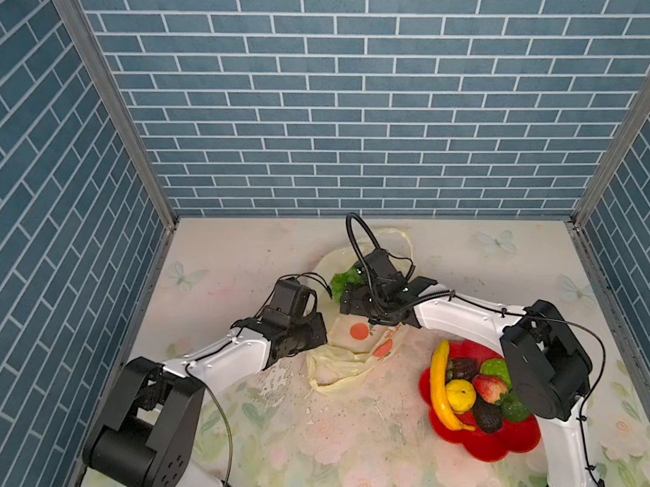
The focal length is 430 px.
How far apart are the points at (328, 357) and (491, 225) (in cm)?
63.3
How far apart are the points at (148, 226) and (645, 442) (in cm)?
126.4
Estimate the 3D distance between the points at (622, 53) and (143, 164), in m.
1.143
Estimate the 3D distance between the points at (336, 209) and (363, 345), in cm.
44.9
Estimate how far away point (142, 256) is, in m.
1.132
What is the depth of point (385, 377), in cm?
93.1
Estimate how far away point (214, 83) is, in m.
0.954
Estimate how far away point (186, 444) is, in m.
0.473
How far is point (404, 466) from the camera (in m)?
0.822
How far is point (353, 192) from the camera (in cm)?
120.5
